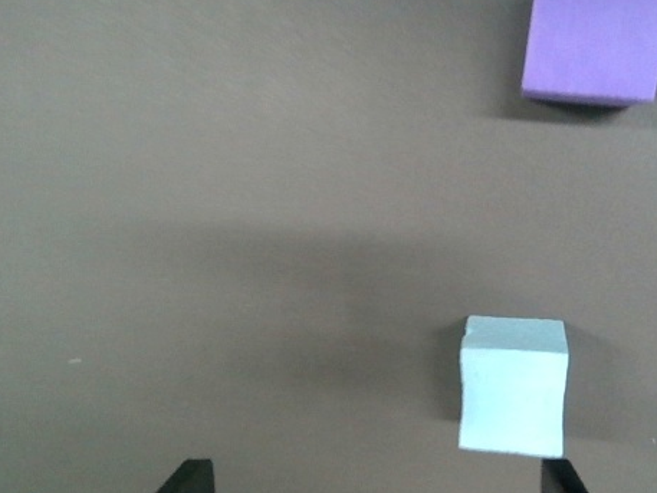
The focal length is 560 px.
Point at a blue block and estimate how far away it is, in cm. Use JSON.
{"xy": [513, 384], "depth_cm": 29.9}
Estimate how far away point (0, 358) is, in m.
0.452
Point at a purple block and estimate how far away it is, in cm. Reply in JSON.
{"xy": [600, 29], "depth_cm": 26.1}
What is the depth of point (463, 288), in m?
0.360
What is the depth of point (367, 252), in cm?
36.6
